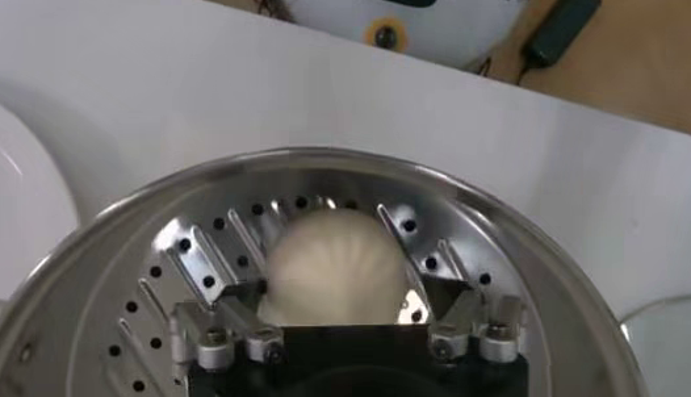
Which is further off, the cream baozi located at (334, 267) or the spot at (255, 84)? The spot at (255, 84).
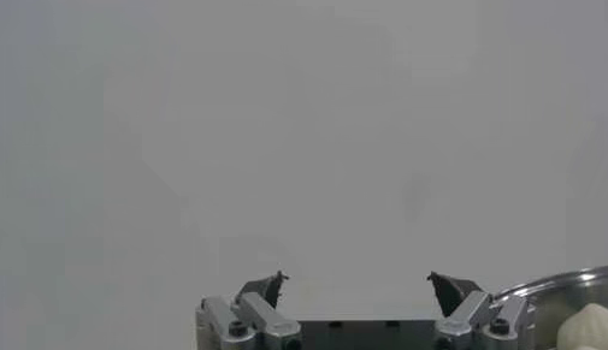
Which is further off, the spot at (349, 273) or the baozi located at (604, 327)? The spot at (349, 273).
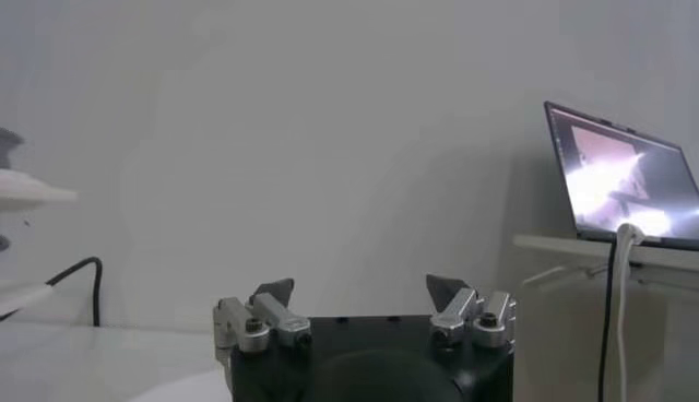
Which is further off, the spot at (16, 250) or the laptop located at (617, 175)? The laptop located at (617, 175).
